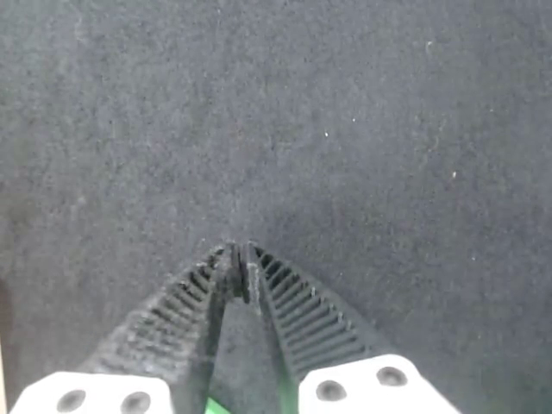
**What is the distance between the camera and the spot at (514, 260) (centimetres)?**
Estimated at 14.5 centimetres.

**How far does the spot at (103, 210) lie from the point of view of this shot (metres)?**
0.141 metres or so.

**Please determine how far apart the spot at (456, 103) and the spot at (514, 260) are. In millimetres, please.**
Around 61 millimetres, point to point.

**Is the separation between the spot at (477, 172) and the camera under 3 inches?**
No

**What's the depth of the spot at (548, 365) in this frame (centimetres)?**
That's 14.5 centimetres.

